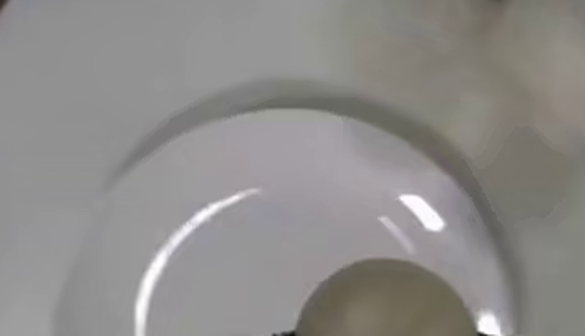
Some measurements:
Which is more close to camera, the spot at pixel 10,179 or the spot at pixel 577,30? the spot at pixel 577,30
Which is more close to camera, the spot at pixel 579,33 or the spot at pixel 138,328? the spot at pixel 579,33
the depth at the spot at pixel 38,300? about 38.0cm
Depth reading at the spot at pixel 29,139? about 38.0cm
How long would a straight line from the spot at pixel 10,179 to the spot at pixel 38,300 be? about 8.2cm
